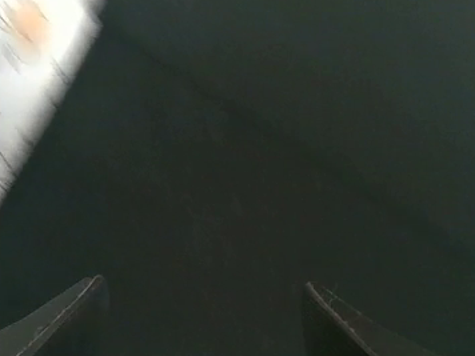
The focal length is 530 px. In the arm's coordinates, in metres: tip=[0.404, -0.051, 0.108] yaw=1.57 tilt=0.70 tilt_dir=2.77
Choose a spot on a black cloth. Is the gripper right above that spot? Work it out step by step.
Black cloth: at (304, 99)
Spot straight below the gripper: (143, 226)
Offset right in the image ~ 0.075 m
Offset up in the image ~ 0.055 m
Image right, in the arm's axes = (cos(yaw), sin(yaw)) = (cos(1.57), sin(1.57)) = (0.001, 1.000)
Image up, in the arm's axes = (-sin(yaw), cos(yaw)) = (-1.000, 0.001)
Move = offset right * image right + offset up * image up = 0.075 * (0.001, 1.000) + 0.055 * (-1.000, 0.001) = (-0.055, 0.075) m
New position = tip + move = (0.404, -0.051) + (-0.055, 0.075) = (0.349, 0.024) m
Distance to move = sqrt((-0.055)**2 + 0.075**2) = 0.093 m
Lined up (within 0.02 m)? 0.093 >= 0.02, so no
